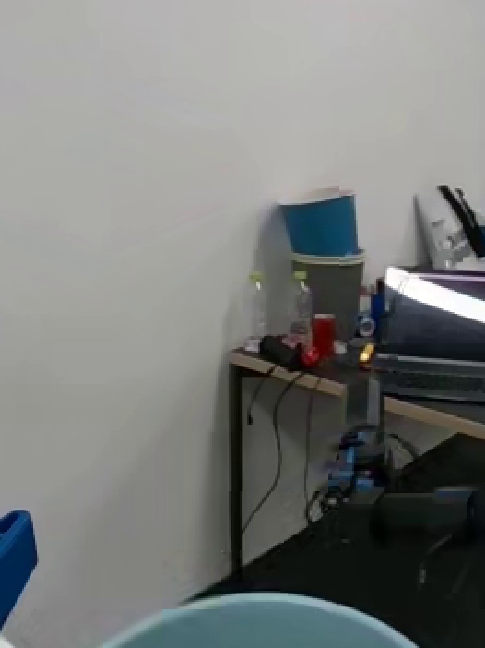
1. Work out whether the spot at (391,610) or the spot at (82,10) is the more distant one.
the spot at (391,610)
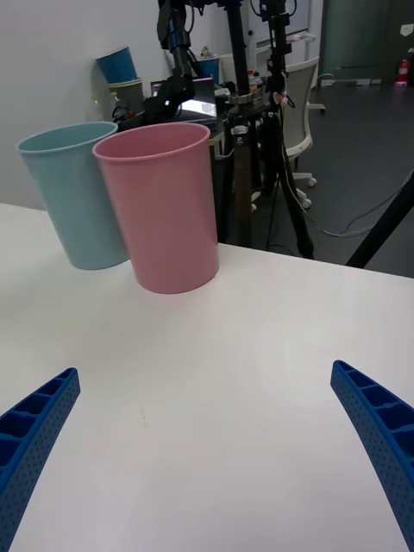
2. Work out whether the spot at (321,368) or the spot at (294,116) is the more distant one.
the spot at (294,116)
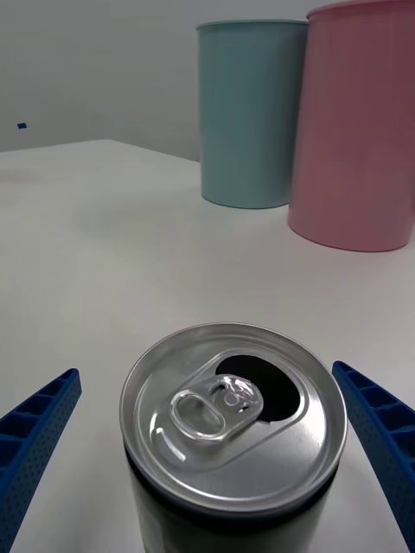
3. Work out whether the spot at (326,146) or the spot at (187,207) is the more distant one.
the spot at (187,207)
